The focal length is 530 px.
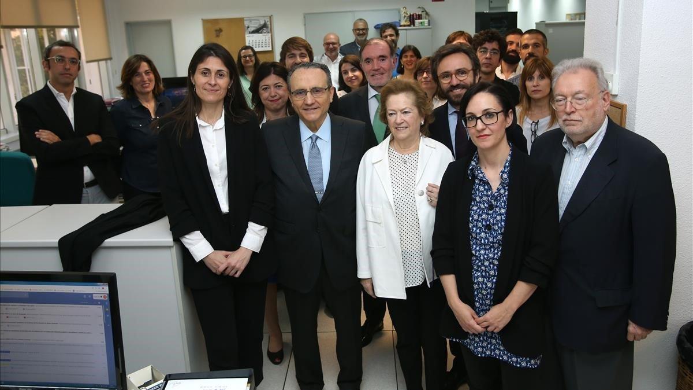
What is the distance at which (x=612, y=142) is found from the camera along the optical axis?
1.78m

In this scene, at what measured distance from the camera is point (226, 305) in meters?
2.28

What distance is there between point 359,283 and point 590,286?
3.25 ft

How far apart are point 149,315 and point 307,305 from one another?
67 centimetres

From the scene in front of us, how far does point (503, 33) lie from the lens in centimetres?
822

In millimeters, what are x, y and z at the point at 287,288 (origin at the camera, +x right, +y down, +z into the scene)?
(-265, 421, 2402)

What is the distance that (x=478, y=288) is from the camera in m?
1.90

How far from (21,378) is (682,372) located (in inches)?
94.3

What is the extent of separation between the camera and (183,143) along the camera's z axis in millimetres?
2105

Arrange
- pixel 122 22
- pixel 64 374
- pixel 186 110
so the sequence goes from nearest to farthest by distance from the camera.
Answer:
pixel 64 374 < pixel 186 110 < pixel 122 22

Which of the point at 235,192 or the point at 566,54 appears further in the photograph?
the point at 566,54

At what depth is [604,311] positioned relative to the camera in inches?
70.5

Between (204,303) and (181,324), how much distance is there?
127 mm

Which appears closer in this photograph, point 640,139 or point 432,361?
point 640,139

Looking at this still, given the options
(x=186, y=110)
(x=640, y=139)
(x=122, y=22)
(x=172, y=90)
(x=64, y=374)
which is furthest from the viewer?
(x=122, y=22)

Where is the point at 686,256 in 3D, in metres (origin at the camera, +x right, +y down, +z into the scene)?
(1.41, 0.25, 2.20)

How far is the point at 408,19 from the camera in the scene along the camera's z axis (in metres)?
8.98

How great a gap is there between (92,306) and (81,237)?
947 mm

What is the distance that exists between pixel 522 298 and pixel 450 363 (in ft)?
3.85

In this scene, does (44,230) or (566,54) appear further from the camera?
(566,54)

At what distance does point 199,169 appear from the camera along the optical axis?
212 centimetres

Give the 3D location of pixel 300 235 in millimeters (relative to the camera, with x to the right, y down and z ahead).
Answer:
(-200, 175, 2285)

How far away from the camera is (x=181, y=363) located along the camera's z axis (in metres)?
2.27
